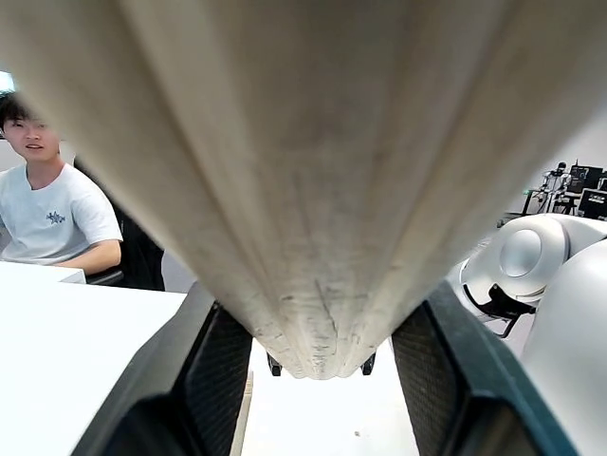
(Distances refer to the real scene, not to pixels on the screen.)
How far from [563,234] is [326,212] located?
24.2cm

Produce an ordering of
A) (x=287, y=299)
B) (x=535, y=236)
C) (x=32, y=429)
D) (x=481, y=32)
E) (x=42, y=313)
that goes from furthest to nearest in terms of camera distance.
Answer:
(x=42, y=313)
(x=32, y=429)
(x=535, y=236)
(x=287, y=299)
(x=481, y=32)

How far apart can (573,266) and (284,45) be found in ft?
0.721

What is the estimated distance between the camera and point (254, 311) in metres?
0.066

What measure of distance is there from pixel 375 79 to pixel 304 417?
44.1 cm

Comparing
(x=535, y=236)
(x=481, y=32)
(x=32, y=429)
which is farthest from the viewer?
(x=32, y=429)

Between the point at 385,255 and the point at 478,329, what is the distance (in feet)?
0.094

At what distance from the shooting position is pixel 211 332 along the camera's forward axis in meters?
0.062

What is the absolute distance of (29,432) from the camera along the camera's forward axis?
1.093 feet

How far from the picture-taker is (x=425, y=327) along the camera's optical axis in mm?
64

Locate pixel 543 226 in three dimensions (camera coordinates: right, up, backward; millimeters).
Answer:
(176, 15, -218)

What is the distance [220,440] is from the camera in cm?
6.6

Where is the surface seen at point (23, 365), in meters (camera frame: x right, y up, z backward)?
(-0.433, -0.179, -0.424)

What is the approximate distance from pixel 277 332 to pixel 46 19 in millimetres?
68

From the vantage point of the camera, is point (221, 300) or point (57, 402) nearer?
point (221, 300)

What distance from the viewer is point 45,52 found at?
2.9 cm

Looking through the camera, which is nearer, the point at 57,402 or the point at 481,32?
the point at 481,32

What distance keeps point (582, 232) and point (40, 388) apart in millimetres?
627

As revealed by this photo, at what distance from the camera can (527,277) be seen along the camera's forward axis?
0.731 feet

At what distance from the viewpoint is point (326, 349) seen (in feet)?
0.269

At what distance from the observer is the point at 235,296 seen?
6.2cm

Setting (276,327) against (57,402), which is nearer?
(276,327)

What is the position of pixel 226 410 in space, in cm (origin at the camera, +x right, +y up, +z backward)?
(-2.0, -3.9, -6.7)
